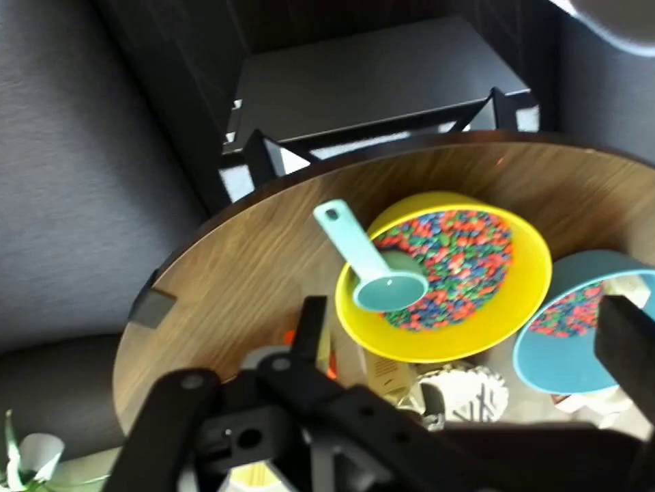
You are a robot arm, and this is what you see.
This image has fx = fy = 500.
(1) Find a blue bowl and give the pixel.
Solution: (560, 361)
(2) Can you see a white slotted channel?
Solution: no
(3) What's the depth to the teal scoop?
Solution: 0.36 m
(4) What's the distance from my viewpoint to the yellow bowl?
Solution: 0.44 m
